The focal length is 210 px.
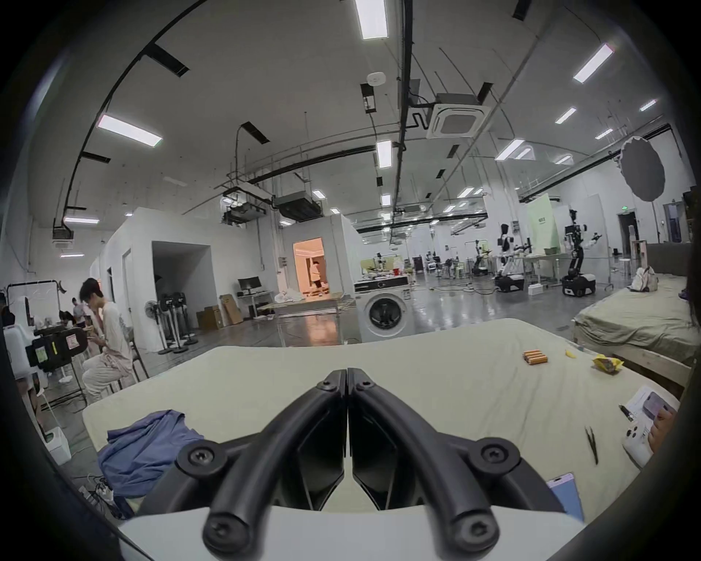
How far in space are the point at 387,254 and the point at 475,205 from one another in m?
4.723

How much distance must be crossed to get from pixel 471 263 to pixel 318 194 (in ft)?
24.123

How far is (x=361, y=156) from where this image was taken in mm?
7151

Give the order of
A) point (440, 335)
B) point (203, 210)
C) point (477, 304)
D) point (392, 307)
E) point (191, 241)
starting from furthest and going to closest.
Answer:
point (203, 210) > point (191, 241) > point (477, 304) > point (392, 307) > point (440, 335)

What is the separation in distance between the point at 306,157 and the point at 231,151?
8.530 feet

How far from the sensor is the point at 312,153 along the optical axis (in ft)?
20.366

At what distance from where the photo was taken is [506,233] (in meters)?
3.916

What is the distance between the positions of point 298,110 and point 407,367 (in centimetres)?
610.2

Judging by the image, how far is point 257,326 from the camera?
4.805 m

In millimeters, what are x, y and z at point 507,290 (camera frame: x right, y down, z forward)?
(3564, 226, 3847)

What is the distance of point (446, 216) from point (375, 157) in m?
3.792

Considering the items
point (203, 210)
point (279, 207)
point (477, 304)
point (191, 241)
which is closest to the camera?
point (477, 304)

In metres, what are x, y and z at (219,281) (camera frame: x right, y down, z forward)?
(-3.775, 0.024, 5.221)

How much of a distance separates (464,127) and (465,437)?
14.429ft

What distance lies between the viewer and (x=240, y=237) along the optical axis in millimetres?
6308

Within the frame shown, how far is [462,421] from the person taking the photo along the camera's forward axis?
38.9 centimetres

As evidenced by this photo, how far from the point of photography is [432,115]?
2.541m

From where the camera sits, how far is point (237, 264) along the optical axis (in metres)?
6.030

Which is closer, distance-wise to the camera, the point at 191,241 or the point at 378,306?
the point at 378,306

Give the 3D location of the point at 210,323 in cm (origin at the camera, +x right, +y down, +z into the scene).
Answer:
(-389.9, 118.0, 485.3)

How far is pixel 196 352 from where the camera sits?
293.9 centimetres

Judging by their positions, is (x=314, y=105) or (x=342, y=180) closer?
(x=314, y=105)

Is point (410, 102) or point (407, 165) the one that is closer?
point (410, 102)
